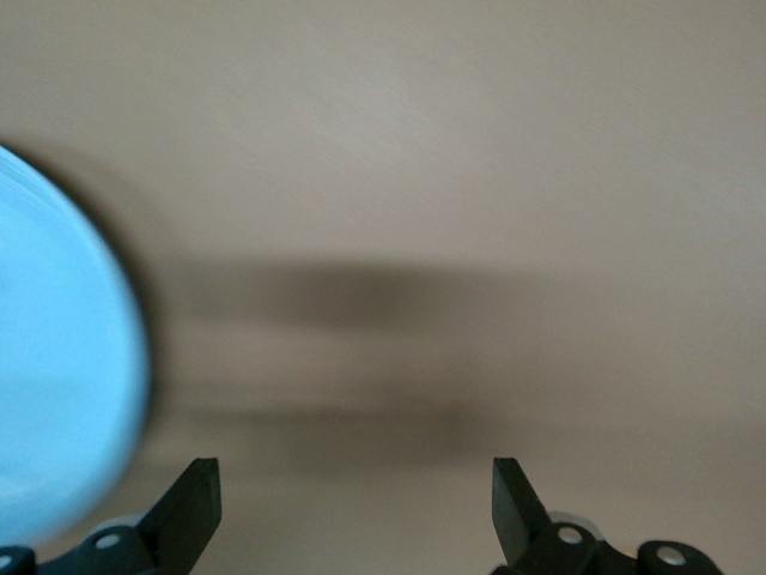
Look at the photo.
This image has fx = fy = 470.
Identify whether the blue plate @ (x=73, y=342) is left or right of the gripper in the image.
Left.
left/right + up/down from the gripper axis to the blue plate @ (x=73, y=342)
Left by 0.130 m, up by 0.036 m.
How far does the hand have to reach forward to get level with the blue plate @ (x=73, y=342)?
0.044 m.
